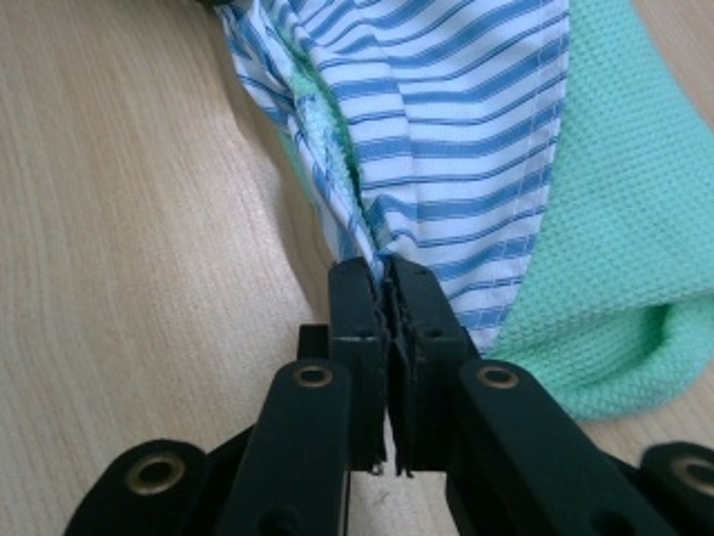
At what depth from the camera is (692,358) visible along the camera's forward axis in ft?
0.444

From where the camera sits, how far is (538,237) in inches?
4.70

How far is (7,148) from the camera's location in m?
0.116

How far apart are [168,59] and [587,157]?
124mm

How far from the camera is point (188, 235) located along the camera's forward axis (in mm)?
120

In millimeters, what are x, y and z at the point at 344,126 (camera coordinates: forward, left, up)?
(102, 3, 30)

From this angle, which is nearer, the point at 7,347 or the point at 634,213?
the point at 7,347

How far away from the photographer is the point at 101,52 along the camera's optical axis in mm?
130

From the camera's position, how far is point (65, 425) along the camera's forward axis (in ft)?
0.326

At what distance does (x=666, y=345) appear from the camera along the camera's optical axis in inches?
5.25

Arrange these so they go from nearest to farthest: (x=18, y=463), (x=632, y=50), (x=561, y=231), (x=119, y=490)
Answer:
(x=119, y=490) → (x=18, y=463) → (x=561, y=231) → (x=632, y=50)

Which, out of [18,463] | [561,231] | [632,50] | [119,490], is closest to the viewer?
[119,490]

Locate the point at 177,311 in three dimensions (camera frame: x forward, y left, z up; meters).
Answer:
(0.113, 0.043, -0.010)

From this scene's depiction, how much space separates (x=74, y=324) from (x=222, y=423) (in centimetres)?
4.0

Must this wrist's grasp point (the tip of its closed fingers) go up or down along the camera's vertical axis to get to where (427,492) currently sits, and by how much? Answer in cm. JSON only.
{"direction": "down", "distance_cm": 4.3}

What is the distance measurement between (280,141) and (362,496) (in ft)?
0.305

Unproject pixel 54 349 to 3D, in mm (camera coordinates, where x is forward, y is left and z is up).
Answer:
(104, 67, -18)

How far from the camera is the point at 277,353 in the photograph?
0.115 metres

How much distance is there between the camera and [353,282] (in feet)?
0.295

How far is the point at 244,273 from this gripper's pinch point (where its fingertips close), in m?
0.034

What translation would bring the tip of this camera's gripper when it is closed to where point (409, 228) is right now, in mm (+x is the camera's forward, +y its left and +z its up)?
(-12, -7, 17)

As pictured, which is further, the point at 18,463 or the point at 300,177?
the point at 300,177

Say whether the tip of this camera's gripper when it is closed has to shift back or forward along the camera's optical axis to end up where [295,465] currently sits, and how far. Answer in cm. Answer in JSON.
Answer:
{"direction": "back", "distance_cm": 5.9}

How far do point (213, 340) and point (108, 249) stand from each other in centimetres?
3.4

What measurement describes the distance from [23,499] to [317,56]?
0.111 metres

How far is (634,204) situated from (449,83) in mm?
63

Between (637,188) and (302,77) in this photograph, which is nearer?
(302,77)
